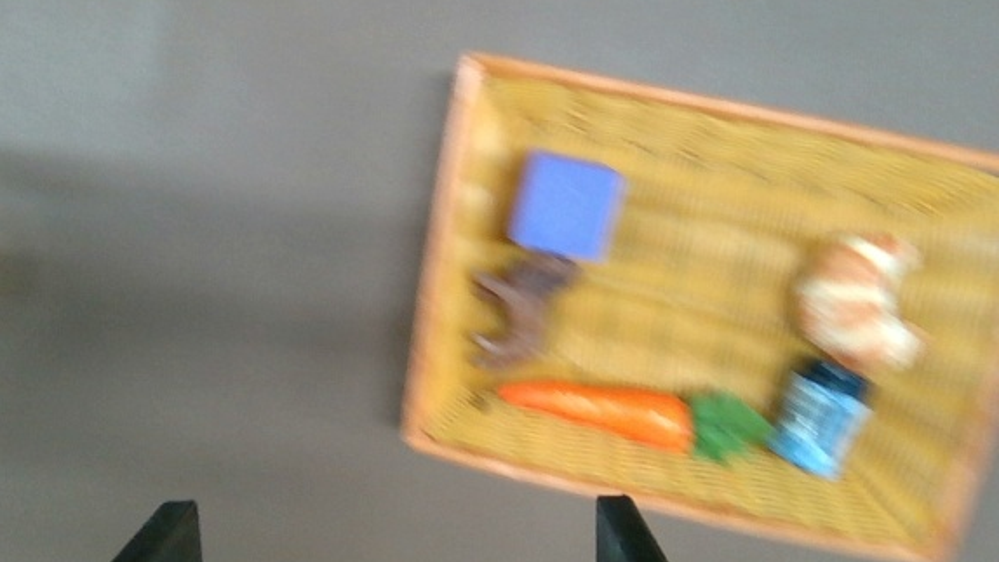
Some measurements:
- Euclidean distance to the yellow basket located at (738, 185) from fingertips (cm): 41.9
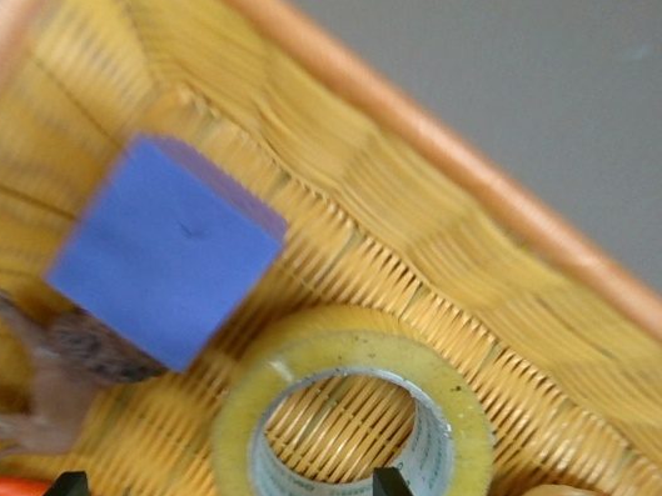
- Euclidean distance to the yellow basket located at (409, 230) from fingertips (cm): 11.5
